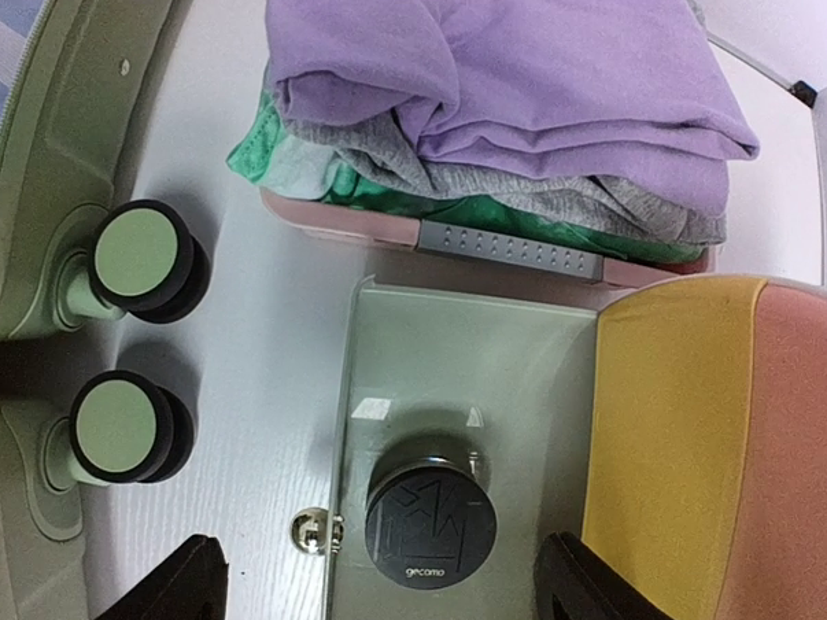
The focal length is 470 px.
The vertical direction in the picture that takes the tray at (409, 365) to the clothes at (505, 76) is up.
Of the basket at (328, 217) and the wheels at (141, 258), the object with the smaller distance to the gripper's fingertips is the basket.
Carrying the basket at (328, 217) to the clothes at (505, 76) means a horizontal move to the right in the frame.
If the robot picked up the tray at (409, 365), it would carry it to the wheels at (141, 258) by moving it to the left in the frame.
